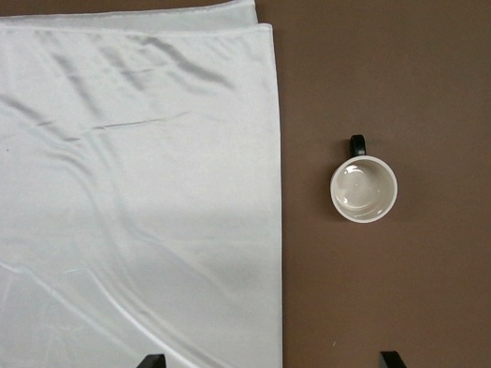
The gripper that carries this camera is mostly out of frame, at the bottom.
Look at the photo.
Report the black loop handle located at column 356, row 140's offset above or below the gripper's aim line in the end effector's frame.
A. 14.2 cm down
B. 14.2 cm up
B.
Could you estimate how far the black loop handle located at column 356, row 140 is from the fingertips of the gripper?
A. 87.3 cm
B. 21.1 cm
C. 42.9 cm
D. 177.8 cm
C.
